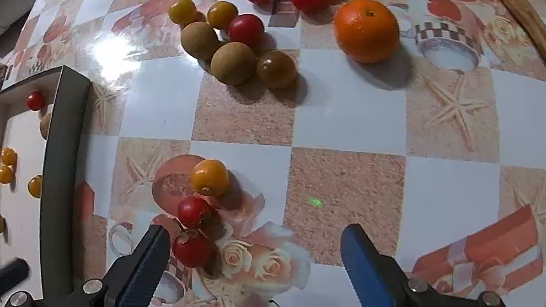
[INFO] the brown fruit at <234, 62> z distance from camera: 15.7 cm.
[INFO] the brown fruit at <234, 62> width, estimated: 2.5 cm.
